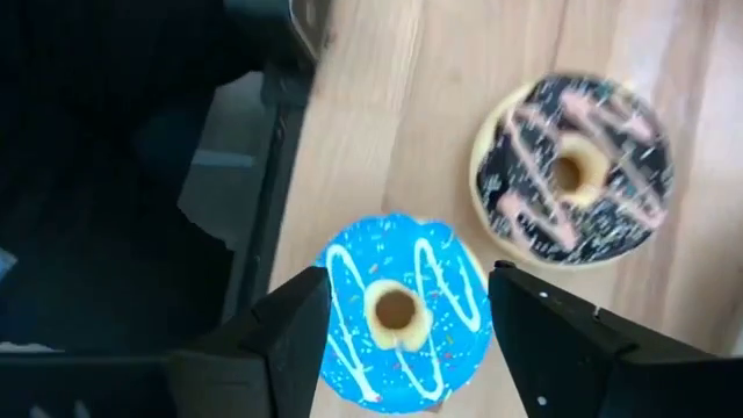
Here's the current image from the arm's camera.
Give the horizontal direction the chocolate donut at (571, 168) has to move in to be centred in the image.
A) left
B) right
A)
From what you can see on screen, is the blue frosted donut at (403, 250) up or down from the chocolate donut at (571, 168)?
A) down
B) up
A)
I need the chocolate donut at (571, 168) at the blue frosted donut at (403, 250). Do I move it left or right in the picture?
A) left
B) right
A)
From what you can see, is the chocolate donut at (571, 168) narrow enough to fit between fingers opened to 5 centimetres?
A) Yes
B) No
B)
